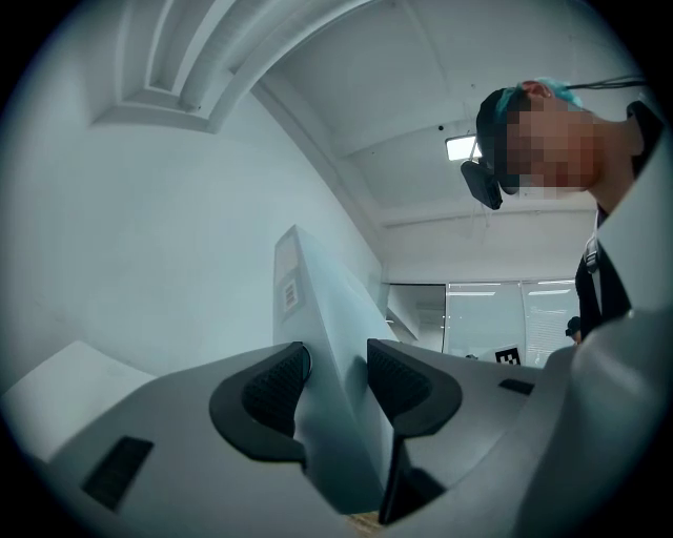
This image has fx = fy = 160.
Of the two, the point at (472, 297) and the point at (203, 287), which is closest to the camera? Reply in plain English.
In the comparison between the point at (472, 297) and the point at (203, 287), the closer to the camera is the point at (203, 287).
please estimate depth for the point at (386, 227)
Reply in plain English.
From the lens, the point at (386, 227) is about 2.24 meters away.
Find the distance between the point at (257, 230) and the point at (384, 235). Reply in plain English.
A string stretched from the point at (257, 230) to the point at (384, 235) would measure 1.80 meters.
